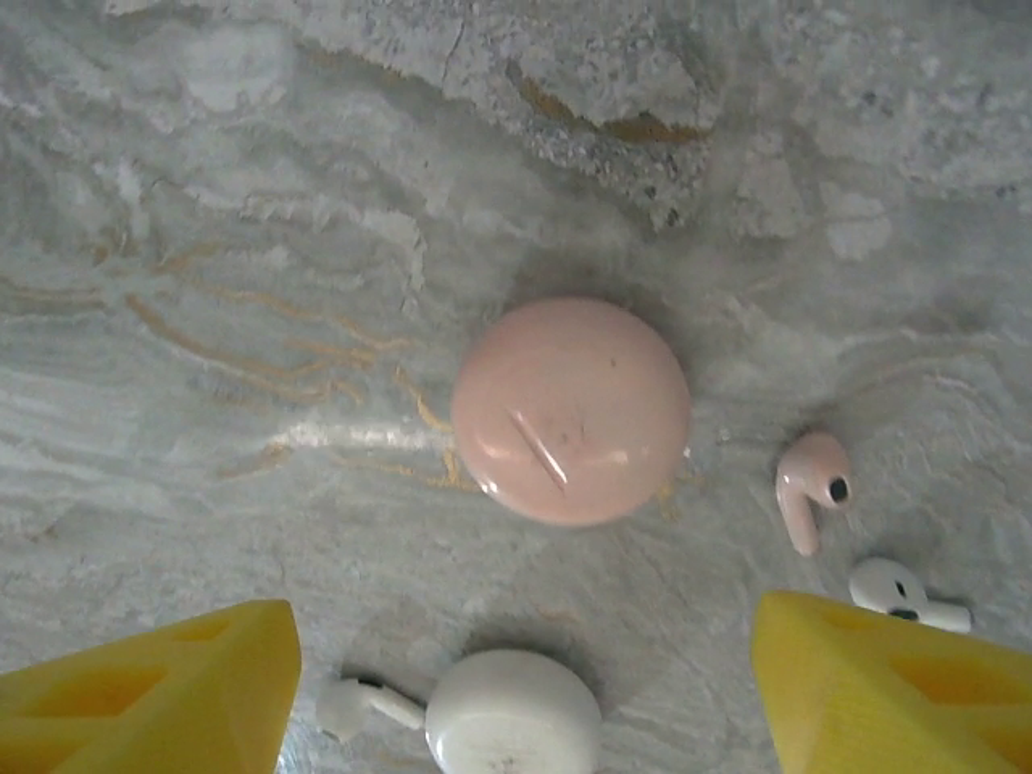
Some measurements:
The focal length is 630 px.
For a 11 cm opening, is the small round pink disc seen at 571,403 narrow enough?
=> Yes.
distance from camera to the small round pink disc seen at 571,403, in centimetres?
=> About 12 cm.
